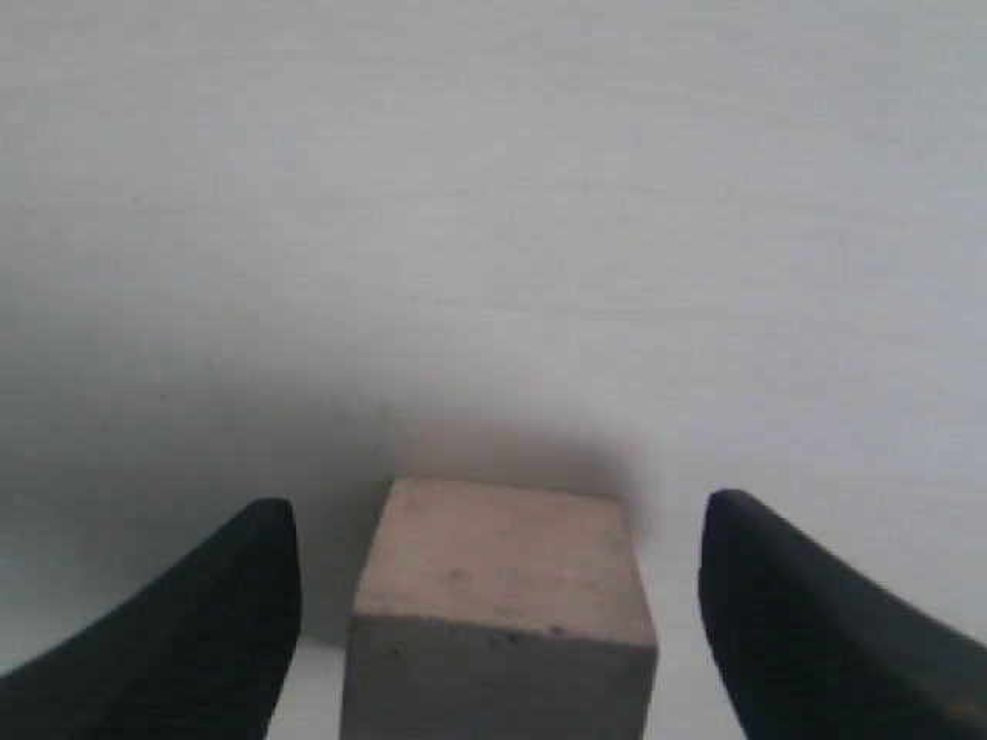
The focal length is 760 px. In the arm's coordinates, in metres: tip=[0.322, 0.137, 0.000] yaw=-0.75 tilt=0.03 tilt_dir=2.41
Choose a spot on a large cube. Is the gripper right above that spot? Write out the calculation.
Large cube: pixel (501, 623)
Where the gripper would land: (501, 554)
Gap right in the image ≈ 0.000 m
Gap up in the image ≈ 0.006 m, after correcting for the viewing angle (in raw pixels, the point is below the landing spot)
Image right, in the arm's axes = (cos(yaw), sin(yaw)) = (cos(-0.75), sin(-0.75)) = (0.732, -0.682)
Image up, in the arm's axes = (-sin(yaw), cos(yaw)) = (0.682, 0.732)
Move = gap right × image right + gap up × image up = 0.000 × (0.732, -0.682) + 0.006 × (0.682, 0.732) = (0.004, 0.004) m
Goal = tip + move = (0.322, 0.137) + (0.004, 0.004) = (0.326, 0.141) m
Distance to move = √(0.004² + 0.004²) = 0.006 m
Lined up (within 0.02 m)? 0.006 < 0.02, so yes
